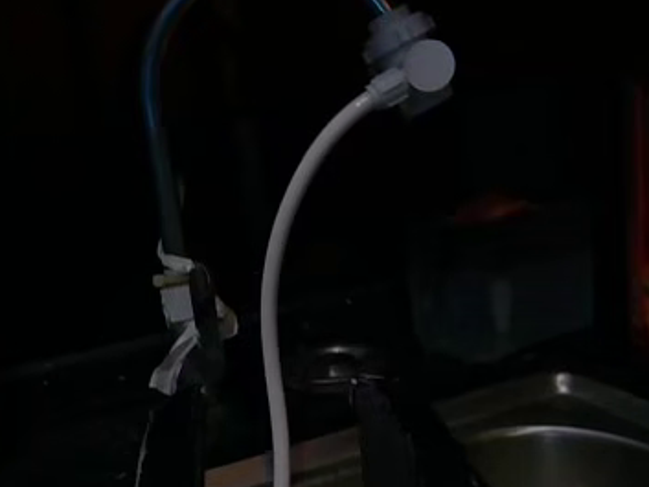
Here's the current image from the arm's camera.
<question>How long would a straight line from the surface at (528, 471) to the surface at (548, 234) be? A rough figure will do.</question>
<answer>Best guess: 7in.</answer>
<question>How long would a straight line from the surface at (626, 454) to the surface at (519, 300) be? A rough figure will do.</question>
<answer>Best guess: 5in.</answer>
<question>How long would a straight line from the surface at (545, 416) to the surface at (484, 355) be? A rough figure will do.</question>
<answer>Best guess: 3in.</answer>
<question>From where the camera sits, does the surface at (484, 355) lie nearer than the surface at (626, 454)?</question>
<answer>nope</answer>
